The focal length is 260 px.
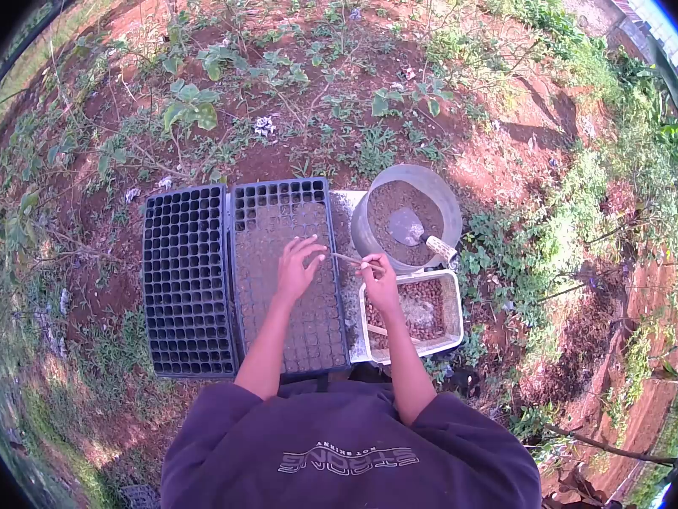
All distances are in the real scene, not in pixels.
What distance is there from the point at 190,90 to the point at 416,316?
31.45 inches

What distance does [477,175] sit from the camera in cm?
178.6

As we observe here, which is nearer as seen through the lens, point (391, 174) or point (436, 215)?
point (391, 174)

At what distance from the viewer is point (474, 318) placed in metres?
1.398

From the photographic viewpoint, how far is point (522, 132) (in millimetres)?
2011

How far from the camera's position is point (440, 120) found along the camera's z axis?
69.08 inches

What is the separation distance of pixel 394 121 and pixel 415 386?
171.3 centimetres

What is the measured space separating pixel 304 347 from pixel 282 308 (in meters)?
0.197

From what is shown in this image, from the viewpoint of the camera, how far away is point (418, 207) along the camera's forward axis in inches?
26.50

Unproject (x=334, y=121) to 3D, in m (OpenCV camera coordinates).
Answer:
(-0.038, -0.913, 1.628)

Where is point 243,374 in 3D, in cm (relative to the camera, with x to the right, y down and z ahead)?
(-16.0, 19.8, 37.6)

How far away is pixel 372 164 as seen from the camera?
4.949 ft

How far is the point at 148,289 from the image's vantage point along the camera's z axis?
59.2 centimetres

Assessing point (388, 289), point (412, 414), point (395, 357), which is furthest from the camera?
point (388, 289)

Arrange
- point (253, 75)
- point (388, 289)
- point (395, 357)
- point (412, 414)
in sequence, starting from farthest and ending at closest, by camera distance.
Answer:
1. point (253, 75)
2. point (388, 289)
3. point (395, 357)
4. point (412, 414)

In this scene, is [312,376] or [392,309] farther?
[312,376]

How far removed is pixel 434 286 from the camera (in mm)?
735

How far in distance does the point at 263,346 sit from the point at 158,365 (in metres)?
0.443

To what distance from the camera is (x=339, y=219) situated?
75.2cm

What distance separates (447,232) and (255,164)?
1.255 m

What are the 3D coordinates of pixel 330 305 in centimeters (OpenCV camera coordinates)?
(-2.2, 13.0, 66.0)

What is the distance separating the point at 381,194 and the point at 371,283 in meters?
0.255

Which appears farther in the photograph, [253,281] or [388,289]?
[253,281]
